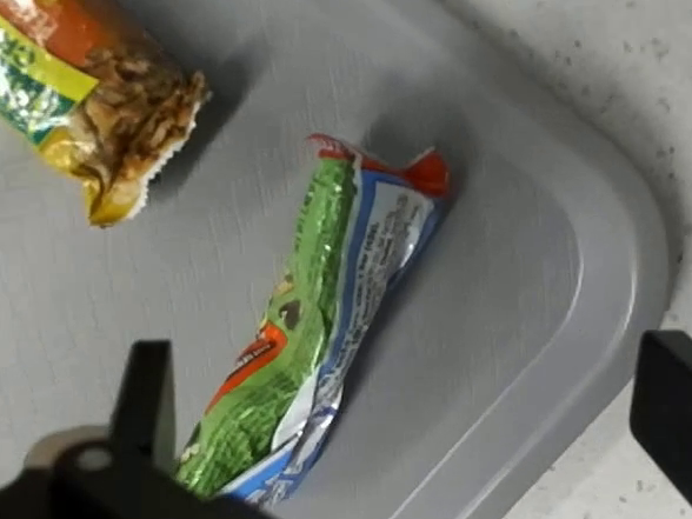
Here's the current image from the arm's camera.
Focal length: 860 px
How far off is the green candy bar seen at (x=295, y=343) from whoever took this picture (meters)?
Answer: Its depth is about 0.24 m.
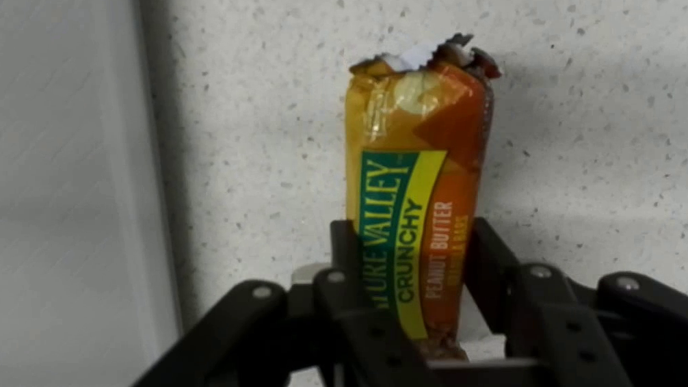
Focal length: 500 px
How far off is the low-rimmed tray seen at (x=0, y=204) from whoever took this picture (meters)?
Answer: Its depth is about 0.18 m.
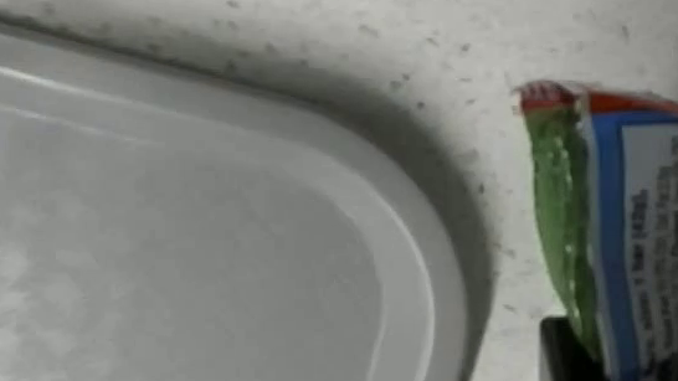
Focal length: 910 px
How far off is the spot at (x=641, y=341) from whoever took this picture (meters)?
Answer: Its depth is about 0.14 m.
